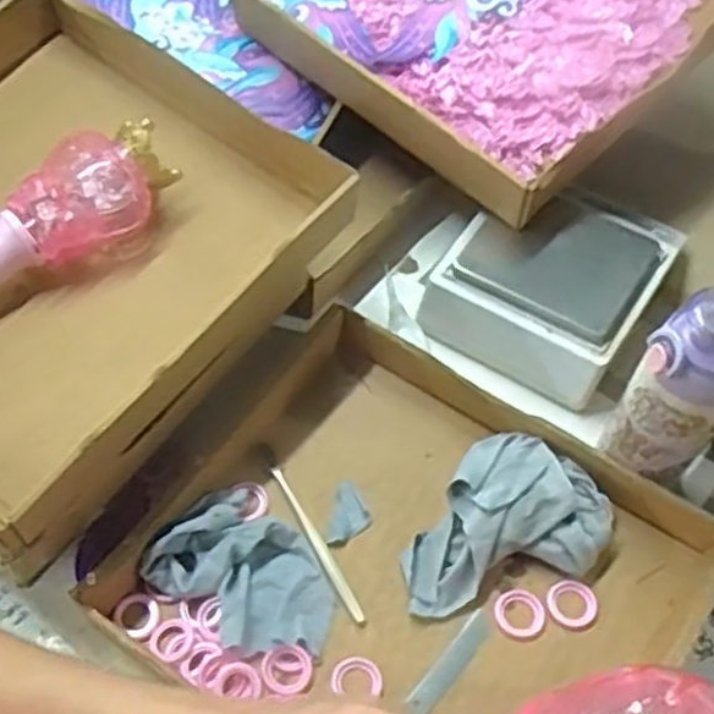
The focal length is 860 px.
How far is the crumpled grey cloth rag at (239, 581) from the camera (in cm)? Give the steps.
Endpoints: (164, 531), (324, 648)
Physical span ≈ 15.5 cm
Span in the image = √((324 − 164)² + (648 − 531)²) = 198 px
Distance = focal length × physical span ÷ span in the image = 860 × 15.5 ÷ 198 = 67.3 cm
